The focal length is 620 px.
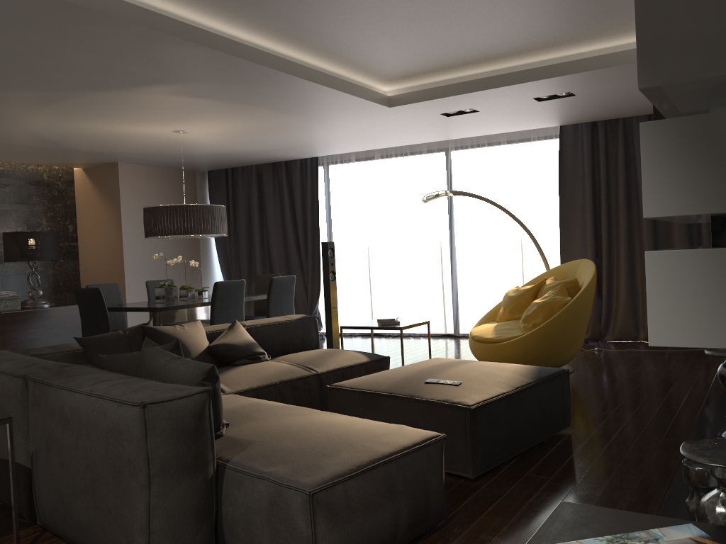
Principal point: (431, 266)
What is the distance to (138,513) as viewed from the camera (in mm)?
2104

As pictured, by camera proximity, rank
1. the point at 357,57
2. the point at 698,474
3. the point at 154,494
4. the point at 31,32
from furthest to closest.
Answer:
the point at 357,57 > the point at 31,32 > the point at 154,494 > the point at 698,474

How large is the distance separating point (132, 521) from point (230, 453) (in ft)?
1.32

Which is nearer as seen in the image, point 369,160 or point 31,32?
point 31,32

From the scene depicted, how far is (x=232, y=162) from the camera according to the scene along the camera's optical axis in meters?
8.59

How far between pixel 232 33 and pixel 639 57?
3.98m

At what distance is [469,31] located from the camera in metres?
4.43

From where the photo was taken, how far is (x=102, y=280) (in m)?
8.37

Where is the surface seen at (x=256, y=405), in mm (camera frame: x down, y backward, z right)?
(690, -3077, -866)

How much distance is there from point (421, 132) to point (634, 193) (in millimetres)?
2493

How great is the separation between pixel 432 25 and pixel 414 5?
372mm

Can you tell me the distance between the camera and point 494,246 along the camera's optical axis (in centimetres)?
799

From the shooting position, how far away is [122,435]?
2147 millimetres

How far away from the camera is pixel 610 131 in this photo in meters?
7.05

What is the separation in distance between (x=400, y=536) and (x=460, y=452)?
2.55ft

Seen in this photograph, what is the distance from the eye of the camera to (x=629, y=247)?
6991 mm

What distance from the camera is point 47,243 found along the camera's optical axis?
7.62m

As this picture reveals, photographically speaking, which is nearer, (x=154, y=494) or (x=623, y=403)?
(x=154, y=494)

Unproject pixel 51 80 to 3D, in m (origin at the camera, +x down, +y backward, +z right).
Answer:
(-1.33, -4.48, -2.73)

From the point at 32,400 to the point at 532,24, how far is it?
371cm

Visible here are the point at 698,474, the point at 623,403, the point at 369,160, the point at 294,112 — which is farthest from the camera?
the point at 369,160

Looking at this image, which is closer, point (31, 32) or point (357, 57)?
point (31, 32)

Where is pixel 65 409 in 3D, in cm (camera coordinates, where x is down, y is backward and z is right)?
(57, -245, -144)
